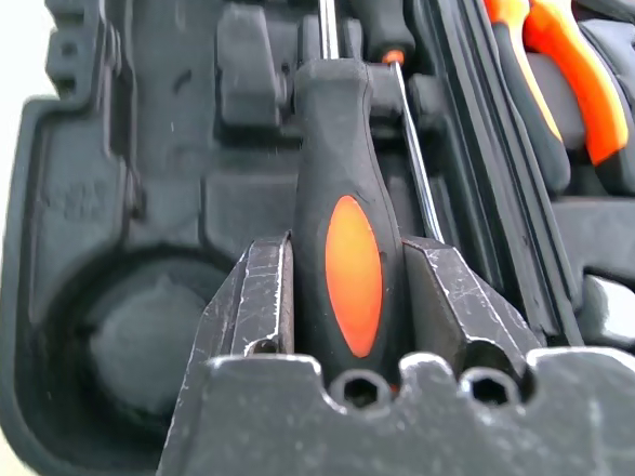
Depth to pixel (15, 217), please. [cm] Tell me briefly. Pixel (15, 217) lies at roughly 10.8 cm from the camera.
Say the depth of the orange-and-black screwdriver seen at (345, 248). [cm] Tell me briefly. The camera sees the orange-and-black screwdriver seen at (345, 248) at a depth of 8.0 cm.
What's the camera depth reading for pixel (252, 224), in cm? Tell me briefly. Seen from the camera, pixel (252, 224) lies at a depth of 12.4 cm.
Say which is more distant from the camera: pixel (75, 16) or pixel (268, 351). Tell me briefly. Between pixel (75, 16) and pixel (268, 351), the greater distance from the camera belongs to pixel (75, 16).
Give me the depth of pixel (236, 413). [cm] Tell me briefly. Measured from the camera, pixel (236, 413) is 4.2 cm away.
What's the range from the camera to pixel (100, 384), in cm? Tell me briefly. Pixel (100, 384) lies at roughly 10.4 cm from the camera.
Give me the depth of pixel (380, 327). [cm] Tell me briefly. Pixel (380, 327) is at a depth of 7.8 cm.
